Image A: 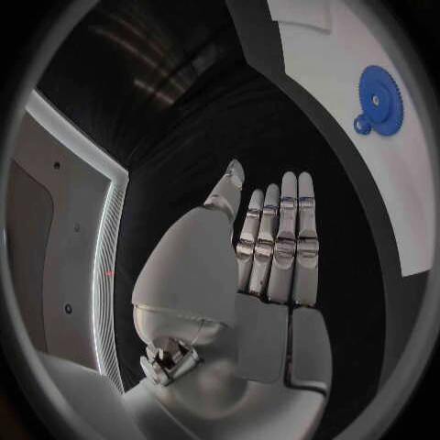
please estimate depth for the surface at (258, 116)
The surface at (258, 116) sits about 0.710 m away.
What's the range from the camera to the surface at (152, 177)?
About 1.011 m from the camera.
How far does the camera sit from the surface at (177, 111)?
Close to 0.954 m.
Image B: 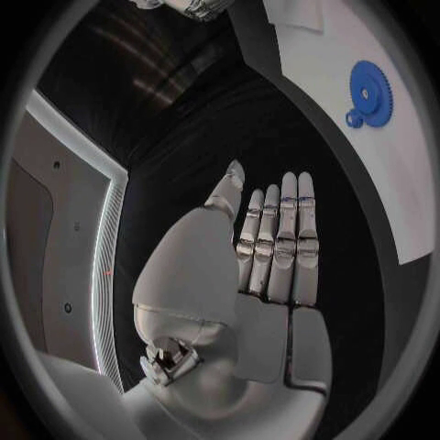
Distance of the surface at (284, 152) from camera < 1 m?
Yep.
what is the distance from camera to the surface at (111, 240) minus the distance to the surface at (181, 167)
About 0.152 m further away.
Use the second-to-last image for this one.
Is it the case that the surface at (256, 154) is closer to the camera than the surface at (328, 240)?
Nope.
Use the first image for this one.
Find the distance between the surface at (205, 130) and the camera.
Depth: 0.865 m.
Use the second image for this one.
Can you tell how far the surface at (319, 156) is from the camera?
Roughly 0.509 m from the viewpoint.
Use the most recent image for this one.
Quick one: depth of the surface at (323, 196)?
That's 0.460 m.
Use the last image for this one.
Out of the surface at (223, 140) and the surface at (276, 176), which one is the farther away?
That would be the surface at (223, 140).
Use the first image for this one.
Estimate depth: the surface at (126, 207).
1.124 m.
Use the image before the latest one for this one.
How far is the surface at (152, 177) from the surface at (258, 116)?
0.957 m or so.
